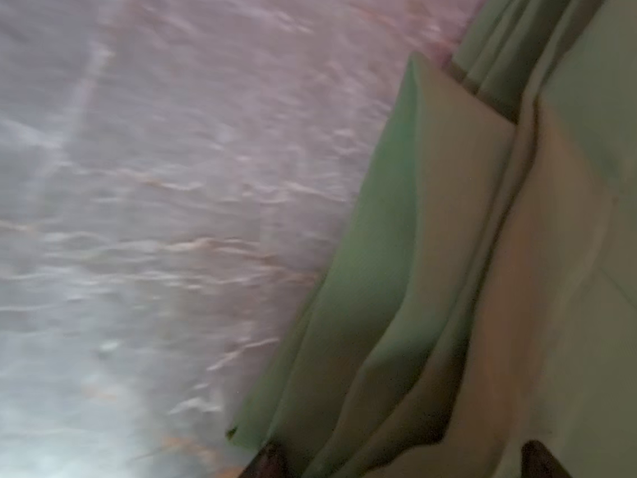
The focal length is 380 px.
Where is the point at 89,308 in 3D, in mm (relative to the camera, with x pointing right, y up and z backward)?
(-47, -14, -92)

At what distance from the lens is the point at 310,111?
99 millimetres

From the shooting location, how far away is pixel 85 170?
0.299 feet

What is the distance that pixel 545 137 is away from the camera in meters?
0.100

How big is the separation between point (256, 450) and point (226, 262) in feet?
0.145

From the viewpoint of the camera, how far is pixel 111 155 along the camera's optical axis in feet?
0.301

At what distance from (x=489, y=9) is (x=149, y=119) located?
0.095m

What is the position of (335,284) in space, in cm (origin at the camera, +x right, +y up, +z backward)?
(0.5, -1.1, -9.9)

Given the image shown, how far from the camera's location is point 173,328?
0.095 m

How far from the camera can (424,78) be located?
100mm

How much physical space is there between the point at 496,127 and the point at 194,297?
0.090m

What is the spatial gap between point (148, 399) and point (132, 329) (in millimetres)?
16

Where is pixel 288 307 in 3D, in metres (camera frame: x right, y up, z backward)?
(-0.007, -0.016, -0.100)

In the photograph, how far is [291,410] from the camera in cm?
9.6

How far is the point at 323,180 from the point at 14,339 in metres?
0.071

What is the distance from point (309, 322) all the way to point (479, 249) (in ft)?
0.162

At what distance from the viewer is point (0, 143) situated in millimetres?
88

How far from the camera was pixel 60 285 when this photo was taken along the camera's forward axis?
91 millimetres
